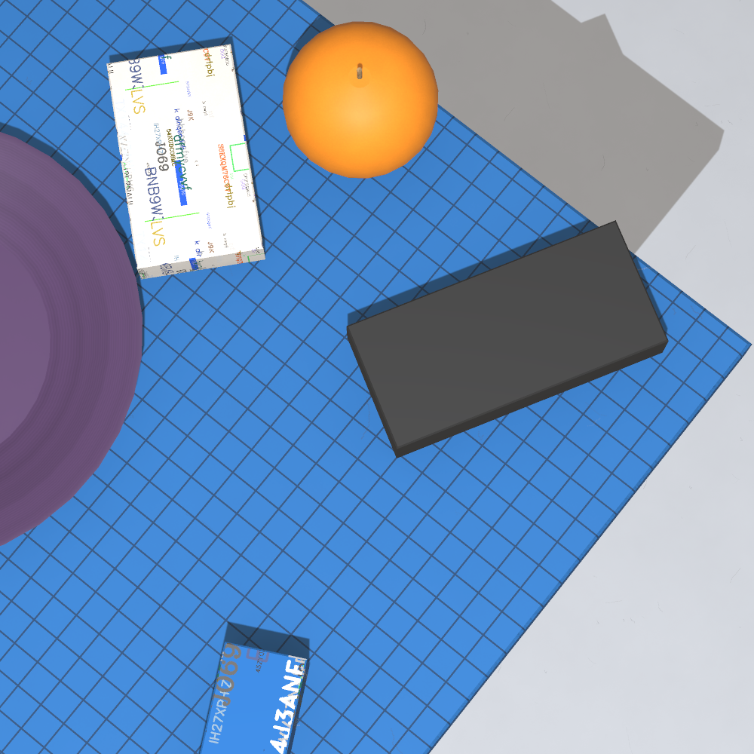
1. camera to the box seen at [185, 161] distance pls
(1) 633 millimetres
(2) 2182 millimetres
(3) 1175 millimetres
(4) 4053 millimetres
3
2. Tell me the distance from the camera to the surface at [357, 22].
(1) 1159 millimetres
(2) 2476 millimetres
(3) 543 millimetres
1
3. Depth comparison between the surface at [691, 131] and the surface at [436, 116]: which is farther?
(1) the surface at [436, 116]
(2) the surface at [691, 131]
2
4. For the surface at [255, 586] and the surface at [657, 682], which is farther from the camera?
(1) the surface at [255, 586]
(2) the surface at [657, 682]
2
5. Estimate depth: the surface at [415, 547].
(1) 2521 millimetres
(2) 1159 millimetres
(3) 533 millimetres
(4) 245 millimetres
2
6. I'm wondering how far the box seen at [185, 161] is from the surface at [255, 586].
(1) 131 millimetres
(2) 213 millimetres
2
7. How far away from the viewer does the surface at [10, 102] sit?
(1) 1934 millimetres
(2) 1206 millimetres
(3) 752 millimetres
2
